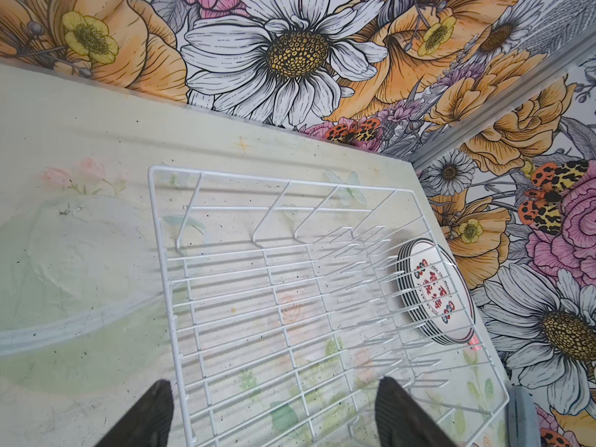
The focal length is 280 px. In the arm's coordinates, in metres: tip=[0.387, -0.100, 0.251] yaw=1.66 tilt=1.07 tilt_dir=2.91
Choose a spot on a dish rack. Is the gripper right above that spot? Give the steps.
Dish rack: pixel (293, 325)
Where the gripper would land: (152, 407)
Gap right in the picture ≈ 0.165 m
Gap up in the picture ≈ 0.092 m
Picture right, in the arm's axes = (cos(yaw), sin(yaw)) = (cos(1.66), sin(1.66)) = (-0.089, 0.996)
Picture up, in the arm's axes = (-sin(yaw), cos(yaw)) = (-0.996, -0.089)
Move = gap right × picture right + gap up × picture up = 0.165 × (-0.089, 0.996) + 0.092 × (-0.996, -0.089) = (-0.106, 0.156) m
Target = tip + move = (0.387, -0.100) + (-0.106, 0.156) = (0.281, 0.056) m
Length of the move = √((-0.106)² + 0.156²) = 0.189 m
Lined up (within 0.02 m)? 0.189 ≥ 0.02, so no
